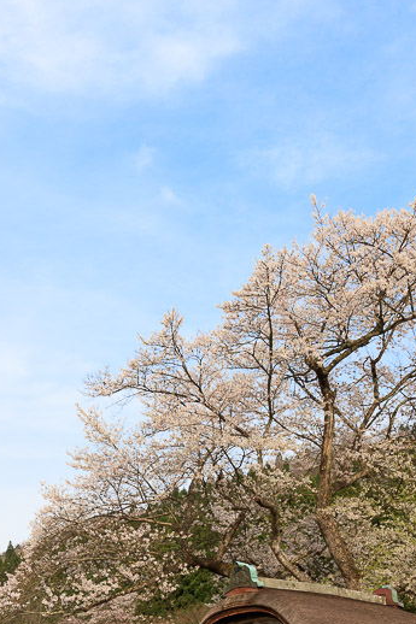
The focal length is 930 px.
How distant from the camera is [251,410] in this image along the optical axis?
23.5 m

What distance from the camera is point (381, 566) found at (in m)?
23.6

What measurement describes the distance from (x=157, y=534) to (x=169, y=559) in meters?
0.72

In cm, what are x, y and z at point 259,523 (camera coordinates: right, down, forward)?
(145, 591, 2557)

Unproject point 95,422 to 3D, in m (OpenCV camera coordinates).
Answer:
(-2.97, 2.93, 24.26)

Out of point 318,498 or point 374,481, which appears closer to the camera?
point 318,498

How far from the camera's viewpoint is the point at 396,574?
22947mm

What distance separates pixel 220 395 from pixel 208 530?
4.03 meters

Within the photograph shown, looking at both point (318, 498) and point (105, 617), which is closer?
point (318, 498)

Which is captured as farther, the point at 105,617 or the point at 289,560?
the point at 105,617

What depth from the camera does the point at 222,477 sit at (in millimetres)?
23474

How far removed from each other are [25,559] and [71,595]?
1.61 meters

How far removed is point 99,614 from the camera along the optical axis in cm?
2568

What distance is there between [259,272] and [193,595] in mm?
24232

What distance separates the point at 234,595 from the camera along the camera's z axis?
1715cm

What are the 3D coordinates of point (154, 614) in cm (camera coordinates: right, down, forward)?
(-225, 1298, 3869)

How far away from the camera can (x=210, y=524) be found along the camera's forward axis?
24542mm

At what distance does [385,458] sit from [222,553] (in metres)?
4.83

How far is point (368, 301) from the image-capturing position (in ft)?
75.6

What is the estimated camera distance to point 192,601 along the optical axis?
1632 inches

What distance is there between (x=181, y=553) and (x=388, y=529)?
5540 millimetres
